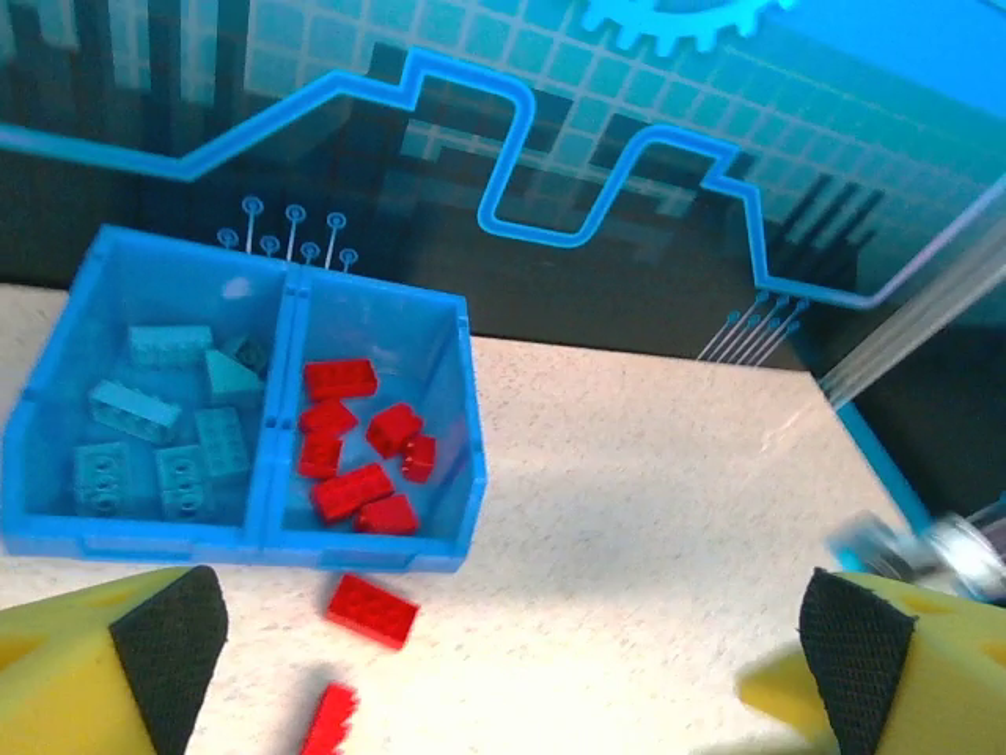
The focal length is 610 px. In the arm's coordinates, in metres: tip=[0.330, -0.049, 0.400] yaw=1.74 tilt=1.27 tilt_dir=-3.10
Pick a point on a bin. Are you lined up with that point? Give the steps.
Bin: pixel (189, 532)
Going straight down, the gripper lands: below the image
Offset right in the image ≈ -0.103 m
Offset up in the image ≈ 0.169 m
Image right, in the arm's axes = (cos(yaw), sin(yaw)) = (cos(1.74), sin(1.74)) = (-0.168, 0.986)
Image up, in the arm's axes = (-sin(yaw), cos(yaw)) = (-0.986, -0.168)
Move = offset right × image right + offset up × image up = -0.103 × (-0.168, 0.986) + 0.169 × (-0.986, -0.168) = (-0.149, -0.130) m
Target = tip + move = (0.330, -0.049) + (-0.149, -0.130) = (0.181, -0.179) m
Length of the move = √((-0.149)² + (-0.130)²) = 0.198 m
Lined up (within 0.02 m)? 0.198 ≥ 0.02, so no
